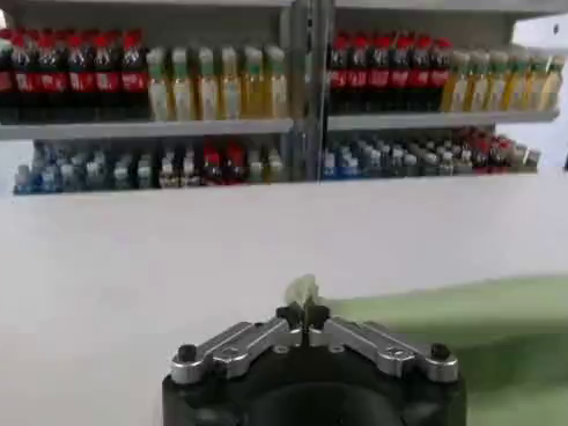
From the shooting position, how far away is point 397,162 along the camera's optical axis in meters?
1.345

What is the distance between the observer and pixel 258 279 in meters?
0.348

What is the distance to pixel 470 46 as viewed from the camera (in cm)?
146.1

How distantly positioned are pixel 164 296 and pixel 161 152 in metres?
1.147

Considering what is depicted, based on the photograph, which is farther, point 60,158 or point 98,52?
point 60,158

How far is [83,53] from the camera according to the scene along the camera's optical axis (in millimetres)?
1059

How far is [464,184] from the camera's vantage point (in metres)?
0.571

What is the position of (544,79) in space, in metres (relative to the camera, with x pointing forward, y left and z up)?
(1.341, -0.910, 0.467)

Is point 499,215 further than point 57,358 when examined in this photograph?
Yes

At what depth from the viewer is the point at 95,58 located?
1.068m

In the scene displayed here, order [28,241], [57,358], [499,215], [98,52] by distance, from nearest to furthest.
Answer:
[57,358] < [28,241] < [499,215] < [98,52]

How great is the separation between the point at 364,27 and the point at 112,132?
0.984 metres

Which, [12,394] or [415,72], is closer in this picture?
[12,394]

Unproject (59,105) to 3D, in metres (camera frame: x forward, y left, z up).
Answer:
(1.100, 0.654, 0.312)

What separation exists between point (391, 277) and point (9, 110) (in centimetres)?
120.0

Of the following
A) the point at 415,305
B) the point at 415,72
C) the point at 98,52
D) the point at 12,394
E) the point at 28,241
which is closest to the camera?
the point at 12,394

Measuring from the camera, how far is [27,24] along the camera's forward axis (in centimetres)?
126.4

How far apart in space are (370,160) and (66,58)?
3.223 ft

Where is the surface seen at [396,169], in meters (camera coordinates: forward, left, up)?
(1.359, -0.397, 0.153)

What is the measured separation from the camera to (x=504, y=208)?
1.632ft

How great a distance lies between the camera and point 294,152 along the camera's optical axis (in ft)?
4.077

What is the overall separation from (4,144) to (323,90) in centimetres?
129.8

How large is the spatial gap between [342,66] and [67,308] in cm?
111.1
